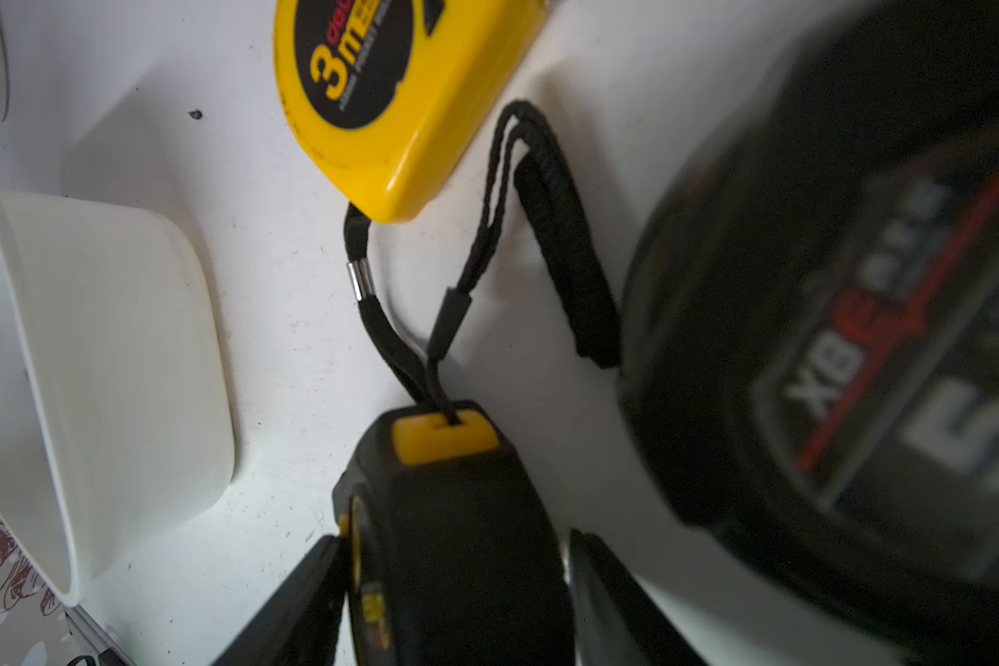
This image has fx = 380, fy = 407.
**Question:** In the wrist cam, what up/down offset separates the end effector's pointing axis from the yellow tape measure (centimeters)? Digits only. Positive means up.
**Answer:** +10

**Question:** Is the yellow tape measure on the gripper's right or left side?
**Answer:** left

